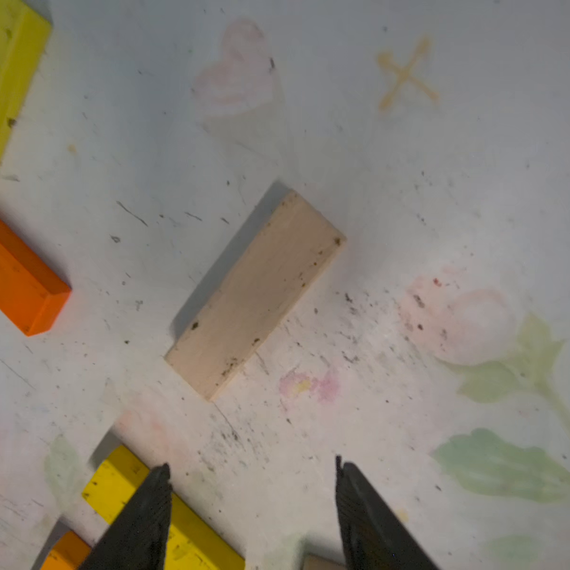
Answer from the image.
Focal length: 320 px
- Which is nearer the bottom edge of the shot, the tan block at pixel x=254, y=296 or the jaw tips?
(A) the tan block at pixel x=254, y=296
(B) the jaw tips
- (B)
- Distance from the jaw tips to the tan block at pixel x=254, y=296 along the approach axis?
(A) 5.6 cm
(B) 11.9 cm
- (A)
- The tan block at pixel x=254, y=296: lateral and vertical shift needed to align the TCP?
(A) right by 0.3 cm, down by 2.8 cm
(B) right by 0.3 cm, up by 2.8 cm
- (B)
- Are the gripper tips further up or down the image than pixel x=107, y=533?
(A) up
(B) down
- (A)
